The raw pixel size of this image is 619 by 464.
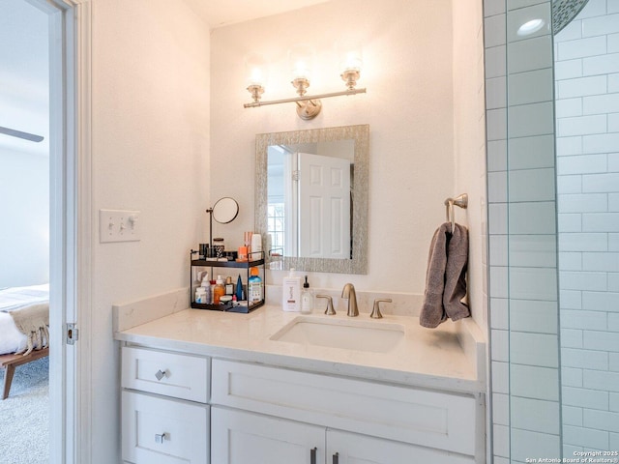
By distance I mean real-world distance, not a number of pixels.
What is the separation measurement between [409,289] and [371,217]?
0.36 metres

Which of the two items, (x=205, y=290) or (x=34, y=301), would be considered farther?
(x=34, y=301)

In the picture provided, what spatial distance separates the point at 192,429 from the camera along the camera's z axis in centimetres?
102

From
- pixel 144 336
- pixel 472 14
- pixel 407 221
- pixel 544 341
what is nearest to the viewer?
pixel 544 341

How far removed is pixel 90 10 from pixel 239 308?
48.4 inches

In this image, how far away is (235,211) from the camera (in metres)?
1.60

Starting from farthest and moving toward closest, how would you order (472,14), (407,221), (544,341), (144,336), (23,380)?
(23,380) > (407,221) > (144,336) > (472,14) > (544,341)

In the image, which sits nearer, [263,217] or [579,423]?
[579,423]

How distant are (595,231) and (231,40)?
1.74 meters

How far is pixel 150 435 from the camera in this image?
108cm

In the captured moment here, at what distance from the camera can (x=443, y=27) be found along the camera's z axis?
1.32 m

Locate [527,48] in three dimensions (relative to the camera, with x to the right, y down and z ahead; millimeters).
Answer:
(463, -389, 662)

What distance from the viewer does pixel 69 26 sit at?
3.33 ft

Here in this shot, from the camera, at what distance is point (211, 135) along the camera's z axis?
5.49 ft

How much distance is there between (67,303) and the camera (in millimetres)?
1022

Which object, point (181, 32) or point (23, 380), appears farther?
point (23, 380)

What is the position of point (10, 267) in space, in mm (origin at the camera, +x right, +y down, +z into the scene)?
(-4074, 480, 4238)

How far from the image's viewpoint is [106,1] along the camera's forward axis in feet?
3.65

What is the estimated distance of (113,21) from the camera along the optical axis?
1.14 m

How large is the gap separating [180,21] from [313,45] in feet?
2.08

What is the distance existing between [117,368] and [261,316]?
56cm

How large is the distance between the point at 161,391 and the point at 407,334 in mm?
889

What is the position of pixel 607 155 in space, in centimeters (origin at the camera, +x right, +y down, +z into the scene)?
(76, -20, 80)
